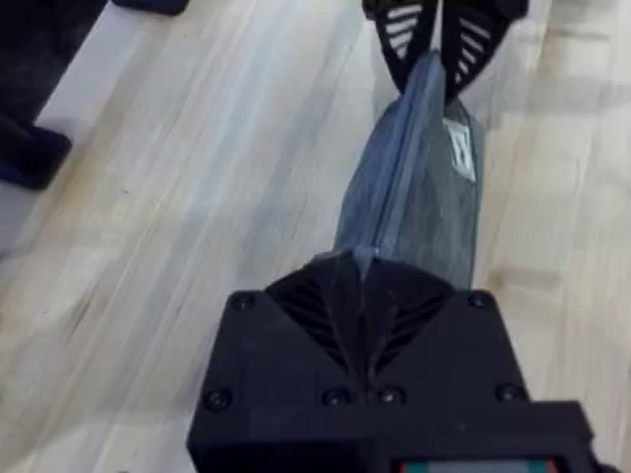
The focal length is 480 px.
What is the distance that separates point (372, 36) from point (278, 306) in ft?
0.953

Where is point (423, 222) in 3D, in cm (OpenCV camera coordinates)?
(4.9, -0.6, 21.5)

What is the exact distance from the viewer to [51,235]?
0.354 m

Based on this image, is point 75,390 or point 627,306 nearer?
point 627,306

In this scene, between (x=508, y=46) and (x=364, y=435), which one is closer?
(x=364, y=435)

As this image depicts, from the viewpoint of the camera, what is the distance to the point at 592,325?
10.71 inches

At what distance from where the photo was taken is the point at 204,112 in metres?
0.370

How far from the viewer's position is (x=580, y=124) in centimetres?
31.5

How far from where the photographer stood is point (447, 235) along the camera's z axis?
9.11 inches

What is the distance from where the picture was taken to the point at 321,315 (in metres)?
0.144

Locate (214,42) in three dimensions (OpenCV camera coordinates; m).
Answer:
(-0.080, -0.156, 0.392)

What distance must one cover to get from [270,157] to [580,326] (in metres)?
0.231

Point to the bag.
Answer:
(412,185)

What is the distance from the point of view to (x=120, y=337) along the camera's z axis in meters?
0.320

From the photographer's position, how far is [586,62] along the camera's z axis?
1.084 feet

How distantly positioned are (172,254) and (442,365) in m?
0.250

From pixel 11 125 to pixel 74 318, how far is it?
138mm

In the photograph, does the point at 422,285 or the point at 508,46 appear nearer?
the point at 422,285
